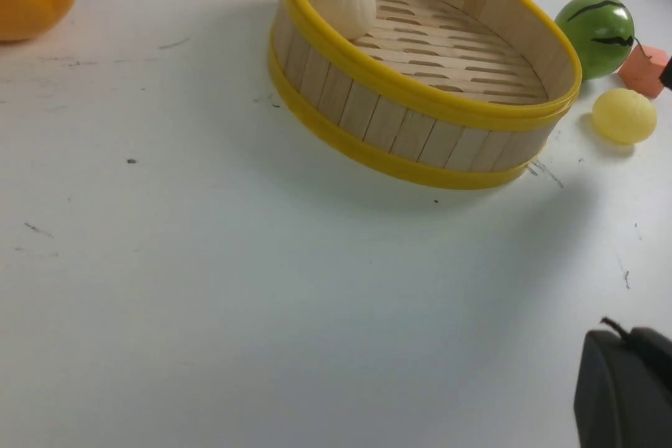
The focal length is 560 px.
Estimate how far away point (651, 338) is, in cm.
11.0
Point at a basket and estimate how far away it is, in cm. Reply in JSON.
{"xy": [398, 133], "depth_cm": 35.2}
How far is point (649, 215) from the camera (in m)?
0.45
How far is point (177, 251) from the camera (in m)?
0.28
